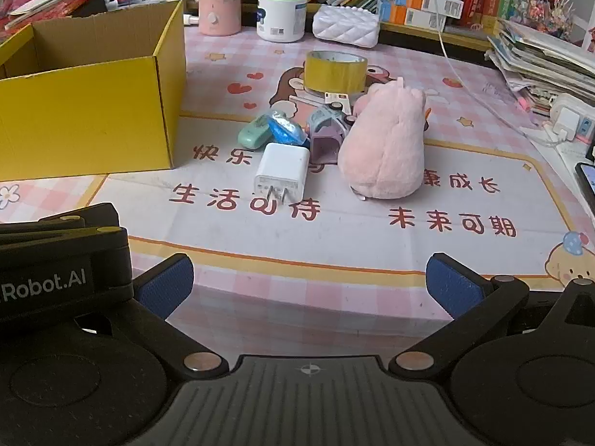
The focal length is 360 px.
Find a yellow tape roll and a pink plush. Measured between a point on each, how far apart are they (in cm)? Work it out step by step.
Yellow tape roll: pixel (335, 72), depth ≈ 45.8 cm
Pink plush: pixel (381, 157), depth ≈ 30.0 cm
Offset in the image plane ≈ 11.9 cm
Depth offset = 45.8 - 30.0 = 15.8 cm
Distance = √(offset in the image plane² + depth offset²) = √(11.9² + 15.8²) = 19.8 cm
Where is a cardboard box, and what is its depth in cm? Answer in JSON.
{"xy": [74, 94], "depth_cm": 26.7}
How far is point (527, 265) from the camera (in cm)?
28.6
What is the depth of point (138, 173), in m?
0.335
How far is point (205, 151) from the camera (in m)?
0.371
